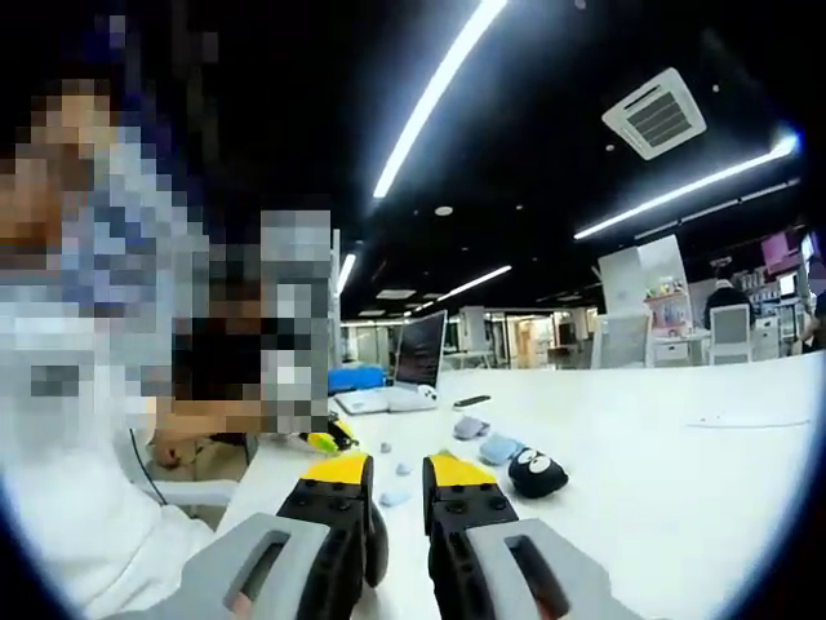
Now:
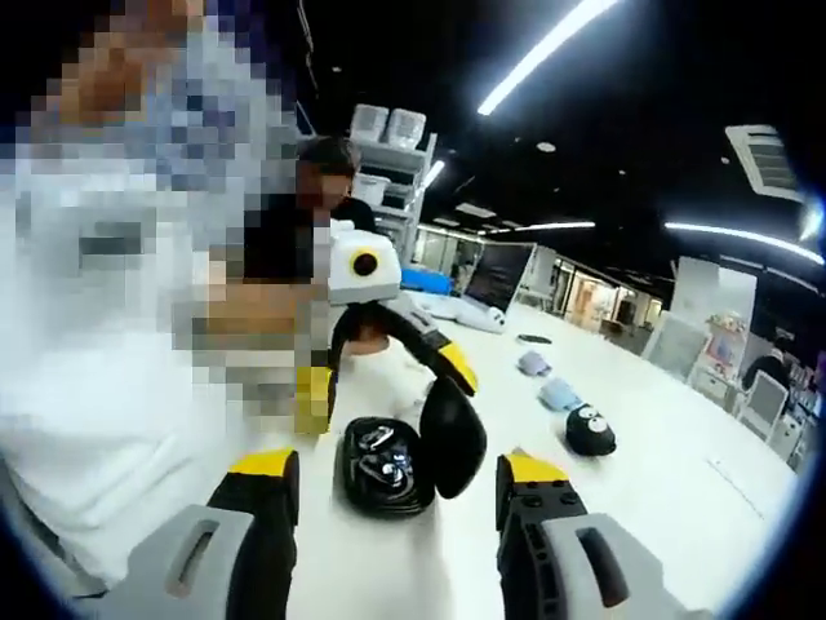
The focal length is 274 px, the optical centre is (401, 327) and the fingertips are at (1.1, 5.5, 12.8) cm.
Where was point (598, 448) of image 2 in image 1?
[548, 487]
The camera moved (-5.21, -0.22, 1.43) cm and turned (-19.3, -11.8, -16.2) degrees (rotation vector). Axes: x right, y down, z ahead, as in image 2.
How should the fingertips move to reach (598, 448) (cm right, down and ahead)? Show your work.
Same point in image 1: (548, 487)
Lens distortion: too large to triangulate
Depth by eye ≈ 19.2 cm
Right of the camera ≈ 18.8 cm
Down from the camera ≈ 11.6 cm
Offset = (right, down, depth) − fingertips = (18.8, 11.6, 19.2) − (1.1, 5.5, 12.8) = (17.7, 6.1, 6.4) cm
Is that point where the fingertips would close? no
